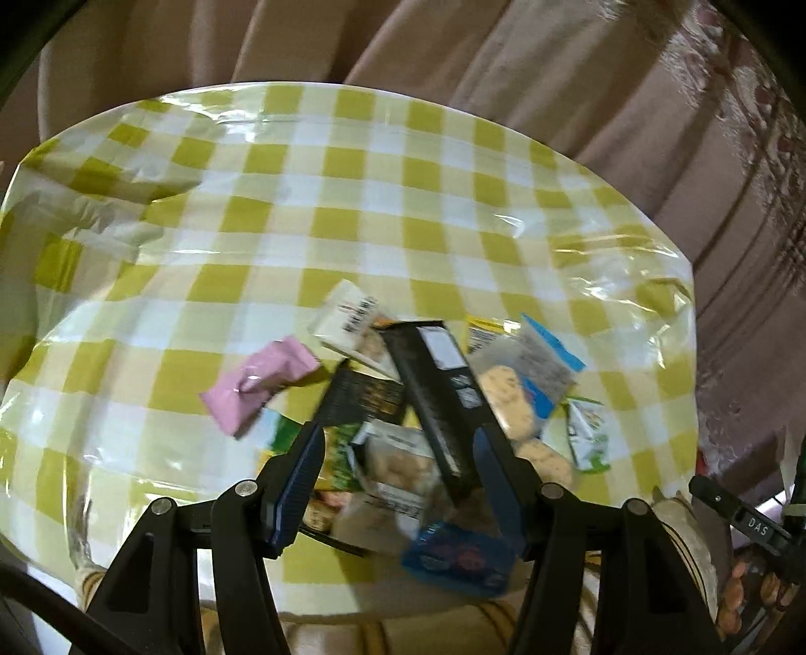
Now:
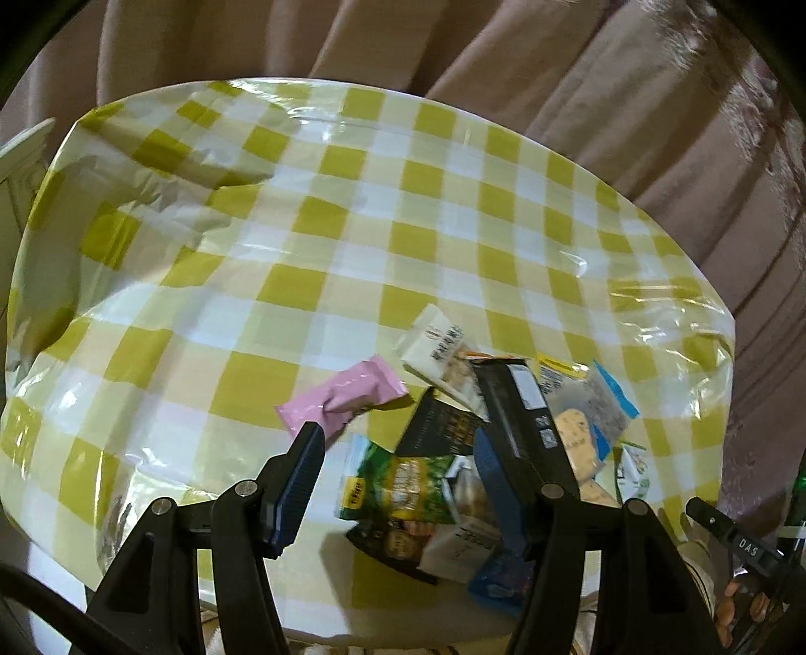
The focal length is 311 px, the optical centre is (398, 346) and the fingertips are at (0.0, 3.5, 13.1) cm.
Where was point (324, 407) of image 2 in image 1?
[240, 388]
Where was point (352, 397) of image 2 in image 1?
[265, 377]
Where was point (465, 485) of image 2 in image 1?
[373, 452]
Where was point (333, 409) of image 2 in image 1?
[248, 390]
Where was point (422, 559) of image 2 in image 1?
[339, 529]
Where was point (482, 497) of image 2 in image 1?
[398, 465]
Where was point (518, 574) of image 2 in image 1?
[452, 544]
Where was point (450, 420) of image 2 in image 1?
[365, 389]
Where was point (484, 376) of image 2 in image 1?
[391, 340]
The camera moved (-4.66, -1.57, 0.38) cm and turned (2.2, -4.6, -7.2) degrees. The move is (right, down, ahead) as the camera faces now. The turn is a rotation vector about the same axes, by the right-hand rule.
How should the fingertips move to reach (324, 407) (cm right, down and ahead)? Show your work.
Same point in image 1: (240, 388)
Lens distortion: too large to triangulate
Depth ≈ 19.1 cm
Right of the camera ≈ -4.7 cm
Down from the camera ≈ 3.9 cm
Offset = (right, down, depth) − fingertips = (-4.7, 3.9, 19.1) − (0.0, 3.5, 13.1) = (-4.7, 0.4, 6.0) cm
Between the fingers? no
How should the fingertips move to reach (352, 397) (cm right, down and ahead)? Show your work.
Same point in image 1: (265, 377)
Lens distortion: too large to triangulate
Depth ≈ 19.8 cm
Right of the camera = (x − centre x) × depth ÷ focal length = (352 − 398) × 19.8 ÷ 311 = -2.9 cm
Down from the camera = (y − centre y) × depth ÷ focal length = (397 − 346) × 19.8 ÷ 311 = 3.2 cm
Offset = (right, down, depth) − fingertips = (-2.9, 3.2, 19.8) − (0.0, 3.5, 13.1) = (-2.9, -0.3, 6.7) cm
Between the fingers? no
